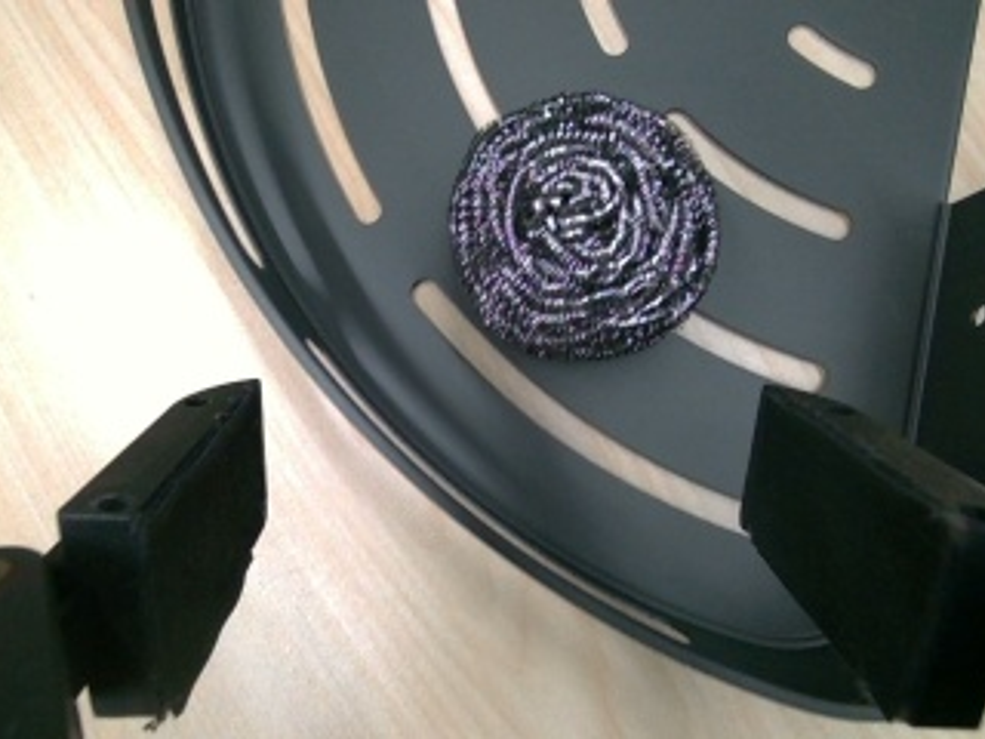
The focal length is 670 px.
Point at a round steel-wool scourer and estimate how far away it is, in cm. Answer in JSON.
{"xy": [583, 207], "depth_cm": 14.0}
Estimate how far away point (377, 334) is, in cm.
18.0
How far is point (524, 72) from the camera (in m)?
0.182
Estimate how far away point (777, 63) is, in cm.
17.8
